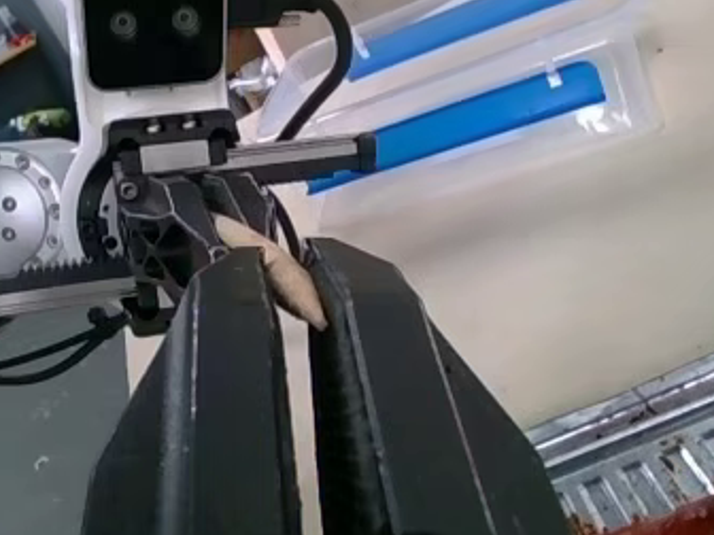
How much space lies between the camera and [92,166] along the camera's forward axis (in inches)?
9.41

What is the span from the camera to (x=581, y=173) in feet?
1.436

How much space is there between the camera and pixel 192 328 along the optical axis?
2.88 inches

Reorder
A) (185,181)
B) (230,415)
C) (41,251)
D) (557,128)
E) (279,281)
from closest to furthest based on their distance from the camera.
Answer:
(230,415)
(279,281)
(185,181)
(41,251)
(557,128)

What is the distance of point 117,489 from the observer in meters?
0.062

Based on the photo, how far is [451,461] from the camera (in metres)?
0.065

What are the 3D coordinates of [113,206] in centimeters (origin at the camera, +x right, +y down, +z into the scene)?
(-6.8, -1.7, 22.8)

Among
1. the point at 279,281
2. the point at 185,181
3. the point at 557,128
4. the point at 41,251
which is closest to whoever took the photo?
the point at 279,281

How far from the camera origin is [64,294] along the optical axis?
225 millimetres

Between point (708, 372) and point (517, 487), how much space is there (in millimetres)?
238

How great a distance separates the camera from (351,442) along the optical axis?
68 mm

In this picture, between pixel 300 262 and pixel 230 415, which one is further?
pixel 300 262

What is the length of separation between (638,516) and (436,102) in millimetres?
238

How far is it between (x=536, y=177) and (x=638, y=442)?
0.202 m

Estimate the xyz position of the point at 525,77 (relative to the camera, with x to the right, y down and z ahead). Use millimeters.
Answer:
(79, -91, 407)

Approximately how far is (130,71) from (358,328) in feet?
0.573

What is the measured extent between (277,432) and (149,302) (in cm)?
16.9

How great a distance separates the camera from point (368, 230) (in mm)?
486

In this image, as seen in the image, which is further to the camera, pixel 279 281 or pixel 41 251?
pixel 41 251

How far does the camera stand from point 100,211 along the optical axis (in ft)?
0.774

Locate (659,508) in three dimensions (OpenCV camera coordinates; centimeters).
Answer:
(8.5, 6.8, 25.7)

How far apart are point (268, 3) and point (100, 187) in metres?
0.076

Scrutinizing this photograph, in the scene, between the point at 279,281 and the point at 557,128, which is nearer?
the point at 279,281
